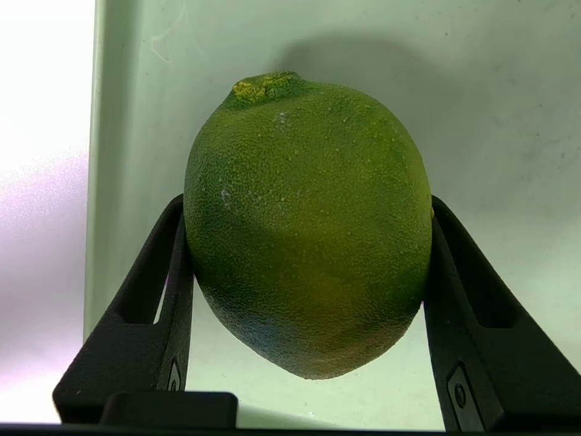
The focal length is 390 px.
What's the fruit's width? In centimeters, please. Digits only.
5.9
